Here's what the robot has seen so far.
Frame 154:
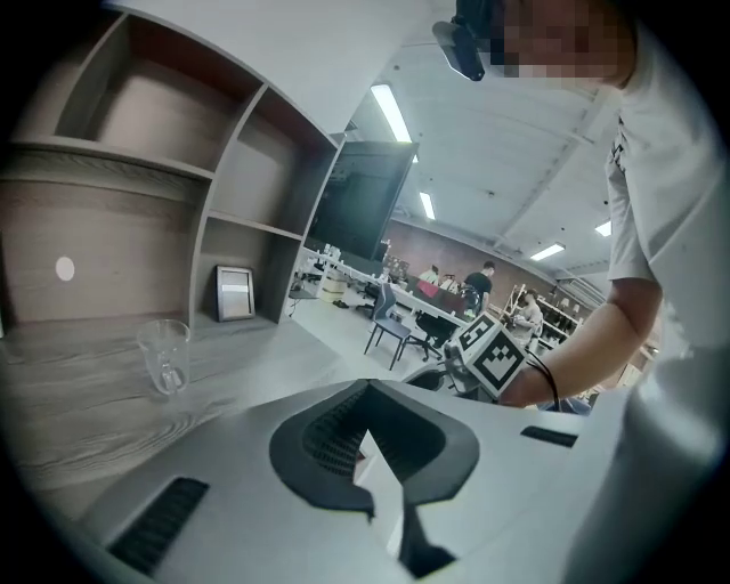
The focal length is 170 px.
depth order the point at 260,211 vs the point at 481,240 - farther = The point at 481,240.
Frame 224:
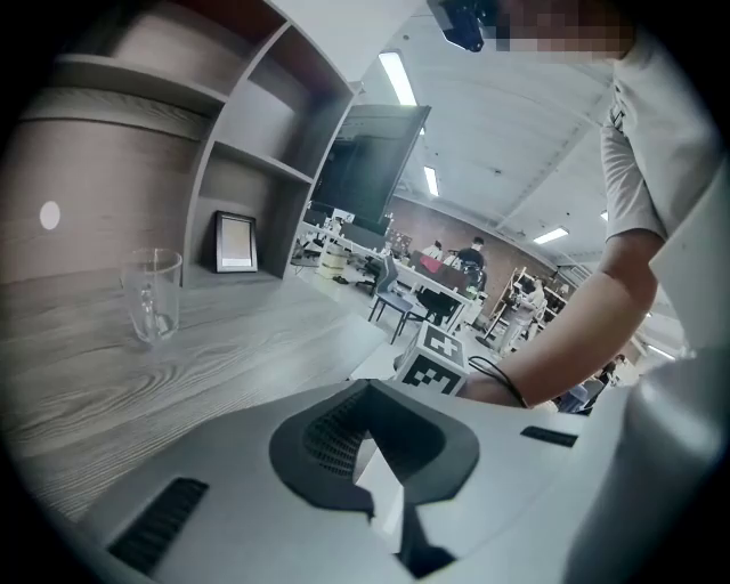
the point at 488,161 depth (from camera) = 196 centimeters.
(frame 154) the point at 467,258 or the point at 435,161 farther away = The point at 467,258.
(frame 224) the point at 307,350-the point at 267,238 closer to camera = The point at 307,350.
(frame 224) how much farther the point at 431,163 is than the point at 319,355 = 260 centimeters.
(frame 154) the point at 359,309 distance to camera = 344 centimeters.
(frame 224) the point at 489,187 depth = 260 centimeters.
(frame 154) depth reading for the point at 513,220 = 260 centimeters.
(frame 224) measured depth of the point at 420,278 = 222 centimeters.
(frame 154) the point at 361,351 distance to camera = 202 centimeters.
